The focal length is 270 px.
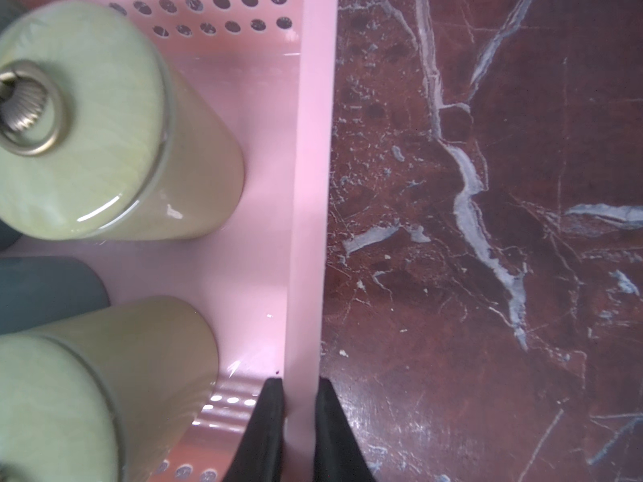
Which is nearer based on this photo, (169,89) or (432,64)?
(169,89)

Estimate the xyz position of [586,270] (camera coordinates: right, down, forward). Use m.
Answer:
(0.143, 0.015, 0.162)

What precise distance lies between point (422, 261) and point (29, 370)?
7.05 inches

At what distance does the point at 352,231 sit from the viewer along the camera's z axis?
6.60 inches

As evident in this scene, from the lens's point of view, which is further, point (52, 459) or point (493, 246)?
point (493, 246)

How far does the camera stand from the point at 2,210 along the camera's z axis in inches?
3.18

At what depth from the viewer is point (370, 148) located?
167mm

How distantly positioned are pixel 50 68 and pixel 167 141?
3.7cm

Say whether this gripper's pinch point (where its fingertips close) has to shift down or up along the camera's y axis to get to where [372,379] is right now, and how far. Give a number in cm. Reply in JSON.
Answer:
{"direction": "down", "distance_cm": 2.8}

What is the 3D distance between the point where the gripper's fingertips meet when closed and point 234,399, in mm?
96

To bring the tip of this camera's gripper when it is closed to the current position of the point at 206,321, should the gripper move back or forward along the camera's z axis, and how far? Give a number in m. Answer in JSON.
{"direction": "forward", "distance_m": 0.071}

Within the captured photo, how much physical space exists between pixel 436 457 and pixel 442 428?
1.6 cm

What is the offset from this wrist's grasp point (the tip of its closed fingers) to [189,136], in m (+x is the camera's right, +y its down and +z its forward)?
(-0.041, -0.086, 0.002)

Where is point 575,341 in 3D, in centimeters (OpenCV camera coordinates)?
(13.7, 5.1, 16.3)

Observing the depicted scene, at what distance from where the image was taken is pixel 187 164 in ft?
0.329

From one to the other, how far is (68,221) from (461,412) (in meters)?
0.207

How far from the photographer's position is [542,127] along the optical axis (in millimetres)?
164

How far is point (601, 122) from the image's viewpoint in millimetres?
163

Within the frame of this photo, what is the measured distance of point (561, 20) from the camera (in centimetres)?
16.3

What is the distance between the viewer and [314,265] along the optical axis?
3.34 inches

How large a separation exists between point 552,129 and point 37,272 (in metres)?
0.300

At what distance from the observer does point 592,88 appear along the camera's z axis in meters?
0.163

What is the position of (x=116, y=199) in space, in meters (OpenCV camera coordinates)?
(-0.067, -0.013, 0.082)

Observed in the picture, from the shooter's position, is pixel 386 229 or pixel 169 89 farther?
pixel 386 229
